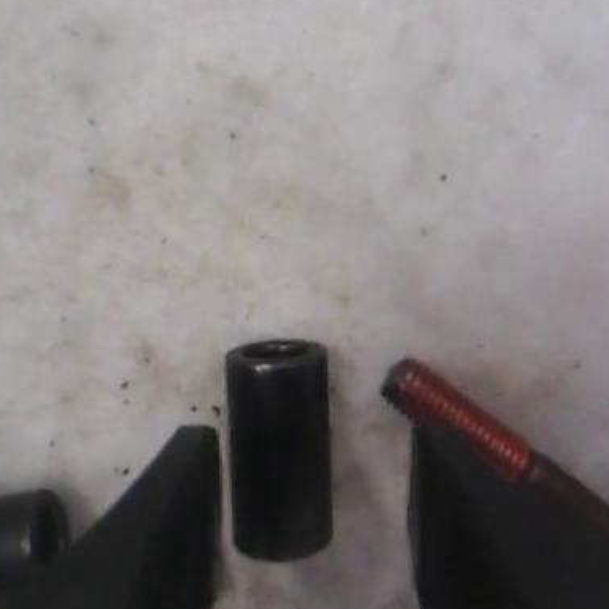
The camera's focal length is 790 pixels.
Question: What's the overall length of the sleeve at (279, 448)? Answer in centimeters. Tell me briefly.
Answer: Tip to tip, the sleeve at (279, 448) measures about 4 centimeters.

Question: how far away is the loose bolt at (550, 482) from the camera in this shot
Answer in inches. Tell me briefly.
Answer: The distance from the camera to the loose bolt at (550, 482) is 5 inches.

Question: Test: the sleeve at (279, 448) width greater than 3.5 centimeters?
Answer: no

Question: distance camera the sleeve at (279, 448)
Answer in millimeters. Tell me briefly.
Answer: The distance between the lens and the sleeve at (279, 448) is 132 millimeters.

